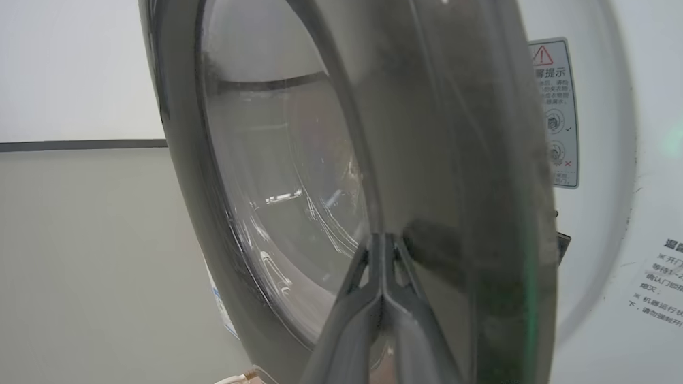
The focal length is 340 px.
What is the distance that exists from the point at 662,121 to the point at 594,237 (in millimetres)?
70

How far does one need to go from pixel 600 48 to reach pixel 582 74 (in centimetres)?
1.3

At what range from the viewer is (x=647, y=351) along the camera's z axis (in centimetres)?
17.5

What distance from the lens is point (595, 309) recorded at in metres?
0.194

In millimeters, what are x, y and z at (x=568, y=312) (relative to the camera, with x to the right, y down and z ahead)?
(153, 81, 208)

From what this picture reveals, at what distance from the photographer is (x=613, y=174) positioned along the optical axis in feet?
0.542

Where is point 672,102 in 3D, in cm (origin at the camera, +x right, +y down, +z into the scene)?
(15.0, -4.2, 13.9)

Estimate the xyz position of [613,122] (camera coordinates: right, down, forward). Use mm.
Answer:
(137, -36, 159)

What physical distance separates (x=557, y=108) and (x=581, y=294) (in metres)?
0.120

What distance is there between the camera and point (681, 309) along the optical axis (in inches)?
6.19

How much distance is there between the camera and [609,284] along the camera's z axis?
0.184 m

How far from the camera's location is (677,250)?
15.3 cm

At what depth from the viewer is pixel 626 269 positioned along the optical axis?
0.174m

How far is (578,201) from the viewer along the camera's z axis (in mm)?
180

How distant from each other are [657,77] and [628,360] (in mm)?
168

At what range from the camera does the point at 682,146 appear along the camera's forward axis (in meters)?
0.141
